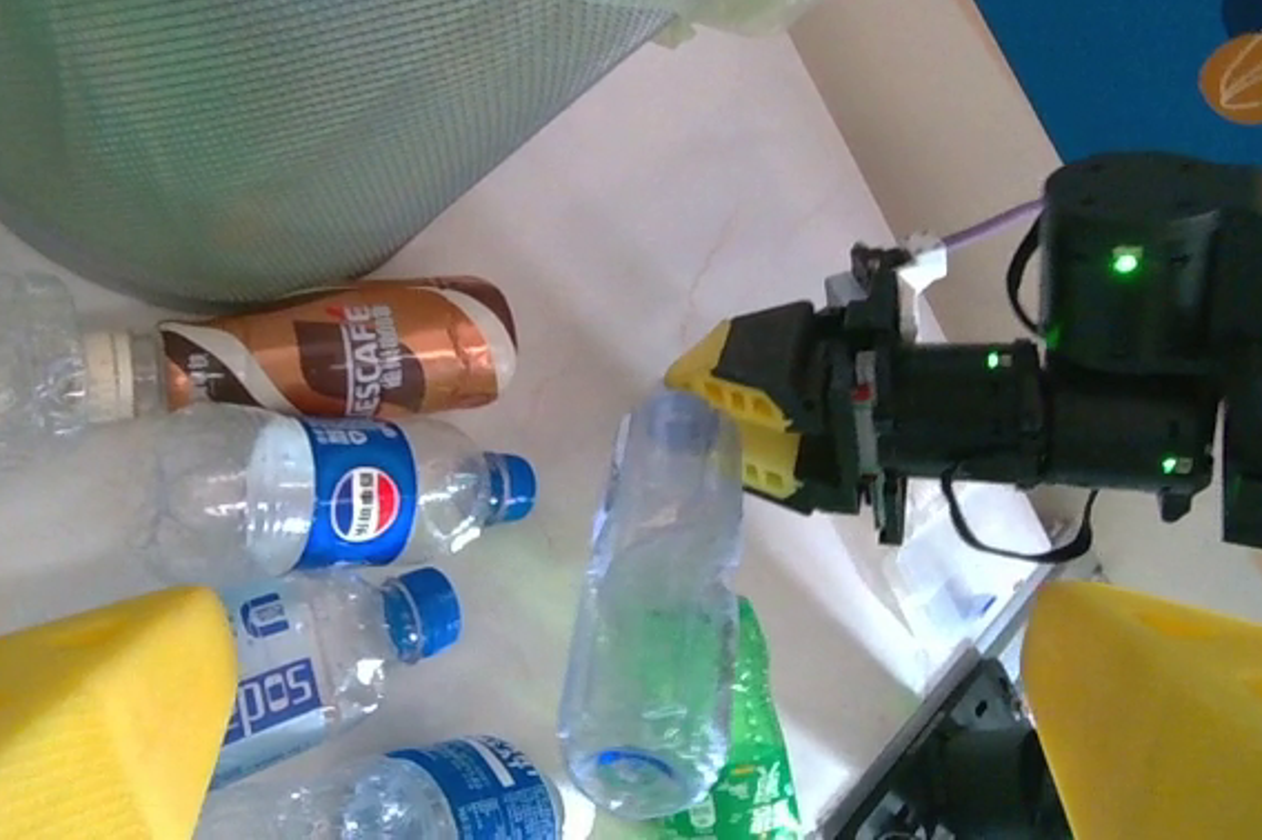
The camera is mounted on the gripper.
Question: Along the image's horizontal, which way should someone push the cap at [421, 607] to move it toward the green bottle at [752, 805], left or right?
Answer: right

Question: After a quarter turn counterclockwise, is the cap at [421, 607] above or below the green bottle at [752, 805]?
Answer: below

